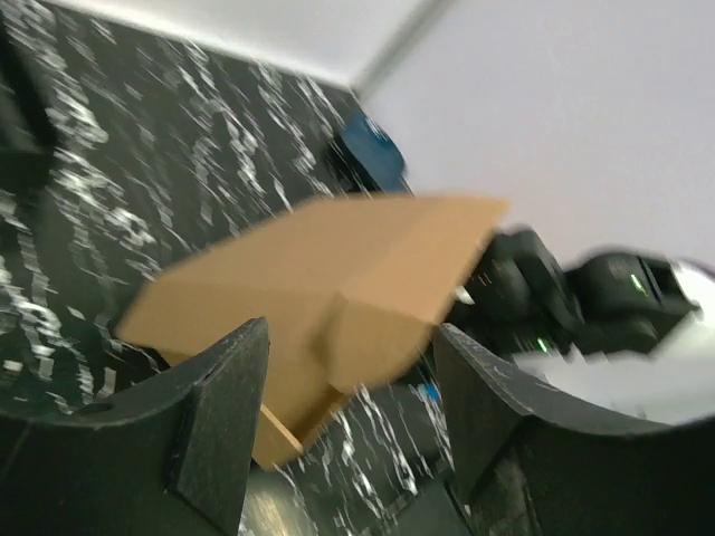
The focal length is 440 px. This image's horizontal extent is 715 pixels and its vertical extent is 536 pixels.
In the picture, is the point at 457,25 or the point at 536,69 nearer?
the point at 536,69

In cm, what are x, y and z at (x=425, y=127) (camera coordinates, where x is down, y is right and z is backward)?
(-30.8, 14.1, -92.7)

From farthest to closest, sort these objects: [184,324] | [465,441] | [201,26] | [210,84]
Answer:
[201,26], [210,84], [184,324], [465,441]

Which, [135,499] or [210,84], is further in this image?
[210,84]

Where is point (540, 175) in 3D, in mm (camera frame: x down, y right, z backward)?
(-176, 331, -792)

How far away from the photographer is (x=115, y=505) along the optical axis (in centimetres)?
6.3

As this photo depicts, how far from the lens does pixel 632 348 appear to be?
331 millimetres

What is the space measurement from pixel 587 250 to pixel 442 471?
466 mm

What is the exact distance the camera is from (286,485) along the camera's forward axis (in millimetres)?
400

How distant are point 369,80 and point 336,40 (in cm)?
15.7

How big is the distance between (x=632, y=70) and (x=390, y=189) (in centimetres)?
42.4

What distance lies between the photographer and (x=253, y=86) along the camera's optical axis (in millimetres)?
690

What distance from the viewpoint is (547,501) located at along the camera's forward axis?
7.5 cm

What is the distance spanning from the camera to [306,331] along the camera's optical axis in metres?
0.255

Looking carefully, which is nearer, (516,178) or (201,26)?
(201,26)

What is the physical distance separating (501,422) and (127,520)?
0.070 m

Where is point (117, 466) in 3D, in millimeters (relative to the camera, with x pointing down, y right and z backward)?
(28, -35, -62)

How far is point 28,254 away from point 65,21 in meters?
0.326

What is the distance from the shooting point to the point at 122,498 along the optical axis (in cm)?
6.4

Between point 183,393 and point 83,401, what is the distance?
1.026 feet

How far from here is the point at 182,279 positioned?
13.72 inches

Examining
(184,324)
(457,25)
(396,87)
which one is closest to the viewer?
(184,324)

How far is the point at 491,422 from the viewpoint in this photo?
9.7 centimetres
